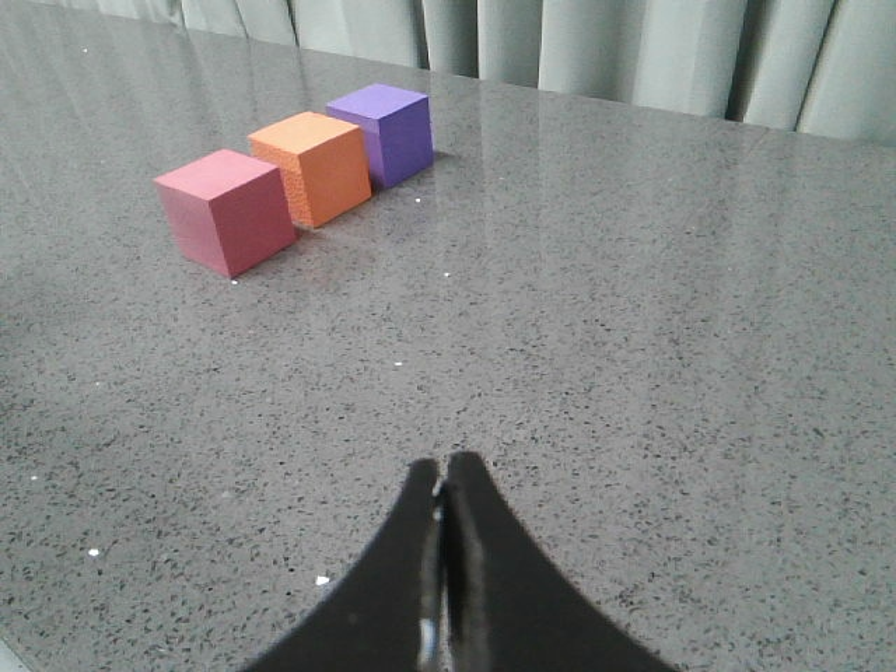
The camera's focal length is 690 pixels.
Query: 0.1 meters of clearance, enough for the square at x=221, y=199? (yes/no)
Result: Yes
